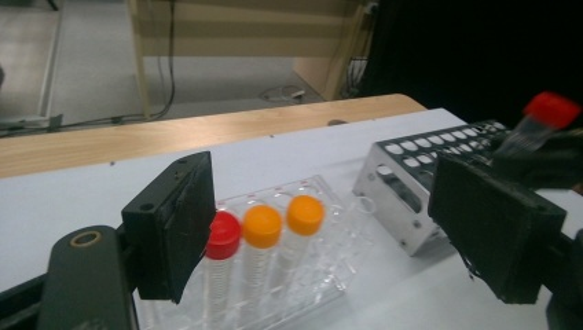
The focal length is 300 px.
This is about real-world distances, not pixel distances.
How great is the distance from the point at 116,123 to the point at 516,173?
5.540 feet

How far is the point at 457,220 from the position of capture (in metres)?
0.089

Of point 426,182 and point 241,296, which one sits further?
point 426,182

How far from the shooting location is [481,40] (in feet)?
3.454

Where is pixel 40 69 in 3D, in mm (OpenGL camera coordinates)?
(-1495, 571, -1766)

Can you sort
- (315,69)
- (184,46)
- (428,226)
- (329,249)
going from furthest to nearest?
(315,69)
(184,46)
(428,226)
(329,249)

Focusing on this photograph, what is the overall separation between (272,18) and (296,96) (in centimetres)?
66.3

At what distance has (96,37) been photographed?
2.266 m

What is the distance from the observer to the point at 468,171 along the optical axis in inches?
3.34

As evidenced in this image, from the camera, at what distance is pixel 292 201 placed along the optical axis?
0.544ft

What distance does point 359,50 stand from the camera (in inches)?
71.29

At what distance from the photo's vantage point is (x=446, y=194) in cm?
9.5

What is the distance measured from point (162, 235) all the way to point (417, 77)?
1.475 m

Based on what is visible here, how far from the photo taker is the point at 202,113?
1.708 m

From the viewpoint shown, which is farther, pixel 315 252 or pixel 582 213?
pixel 582 213

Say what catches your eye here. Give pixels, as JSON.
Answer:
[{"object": "clear plastic rack", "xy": [303, 274]}]

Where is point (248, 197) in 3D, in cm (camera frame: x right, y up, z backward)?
(-3.3, -2.5, -23.2)

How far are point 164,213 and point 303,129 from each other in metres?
0.436
